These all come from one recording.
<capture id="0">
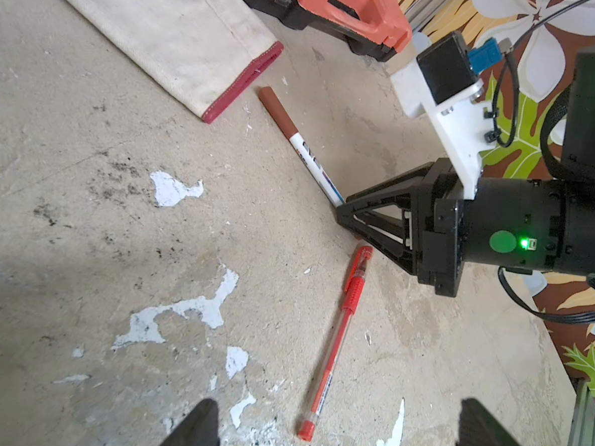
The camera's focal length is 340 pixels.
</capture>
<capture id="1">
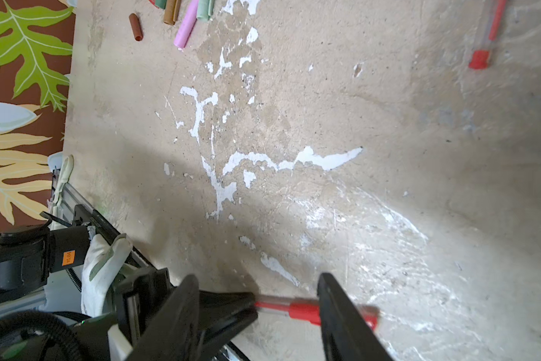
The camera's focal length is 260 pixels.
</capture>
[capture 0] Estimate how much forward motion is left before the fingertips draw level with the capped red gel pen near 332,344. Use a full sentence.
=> The capped red gel pen near 332,344 lies ahead of the gripper tips, along the gripper axis, by 11 centimetres.
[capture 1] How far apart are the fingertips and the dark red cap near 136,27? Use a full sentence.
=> The straight-line distance between the gripper tips and the dark red cap near 136,27 is 40 centimetres.
